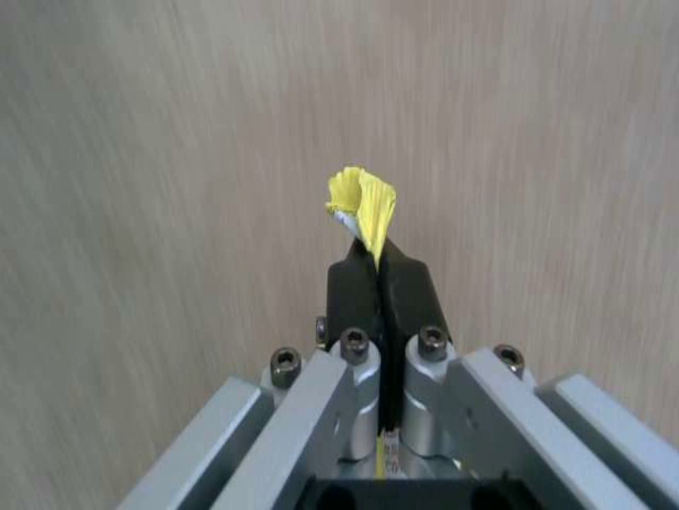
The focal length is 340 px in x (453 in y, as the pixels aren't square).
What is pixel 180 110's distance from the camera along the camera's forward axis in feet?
0.866

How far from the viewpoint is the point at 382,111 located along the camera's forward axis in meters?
0.257

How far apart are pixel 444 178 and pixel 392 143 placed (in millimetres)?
42

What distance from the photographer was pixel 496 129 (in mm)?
250

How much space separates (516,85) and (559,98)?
1.22 inches

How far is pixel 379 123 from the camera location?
25.5 cm

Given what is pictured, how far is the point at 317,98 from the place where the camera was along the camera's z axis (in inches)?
10.37

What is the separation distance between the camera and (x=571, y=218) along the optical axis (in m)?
0.238

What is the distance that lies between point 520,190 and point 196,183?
0.746ft

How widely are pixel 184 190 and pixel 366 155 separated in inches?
5.14

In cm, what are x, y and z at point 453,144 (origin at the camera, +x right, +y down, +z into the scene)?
(7.9, -5.9, 24.8)

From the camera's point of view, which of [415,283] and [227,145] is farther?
[227,145]

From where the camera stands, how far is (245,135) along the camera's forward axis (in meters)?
0.255

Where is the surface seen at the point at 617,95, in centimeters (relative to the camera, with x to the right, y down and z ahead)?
(20.2, -8.8, 25.4)

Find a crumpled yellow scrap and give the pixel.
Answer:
(364, 202)

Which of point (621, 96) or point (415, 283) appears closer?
point (415, 283)

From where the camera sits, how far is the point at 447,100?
0.845 feet
